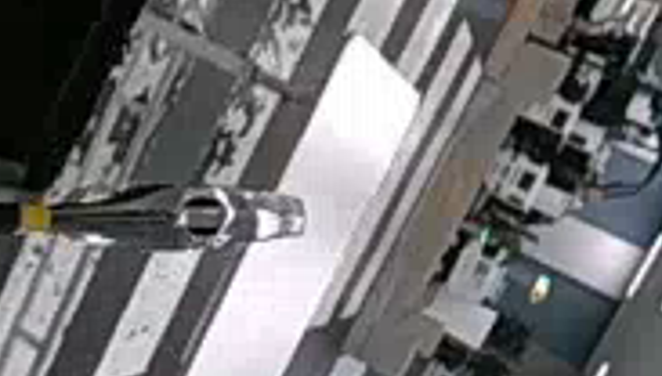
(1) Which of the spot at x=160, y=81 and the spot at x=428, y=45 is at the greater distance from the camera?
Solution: The spot at x=428, y=45
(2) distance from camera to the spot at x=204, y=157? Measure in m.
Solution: 2.67 metres
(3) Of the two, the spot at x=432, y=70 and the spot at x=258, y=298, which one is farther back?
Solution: The spot at x=432, y=70
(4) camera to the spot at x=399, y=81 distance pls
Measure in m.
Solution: 1.49 metres
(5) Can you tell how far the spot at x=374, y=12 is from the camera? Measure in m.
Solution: 3.45 metres
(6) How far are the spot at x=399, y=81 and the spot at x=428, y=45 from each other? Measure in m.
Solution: 3.09 metres
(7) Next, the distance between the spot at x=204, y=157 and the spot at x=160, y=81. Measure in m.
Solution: 0.54 metres
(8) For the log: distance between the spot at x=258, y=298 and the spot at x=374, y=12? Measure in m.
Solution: 2.36 metres
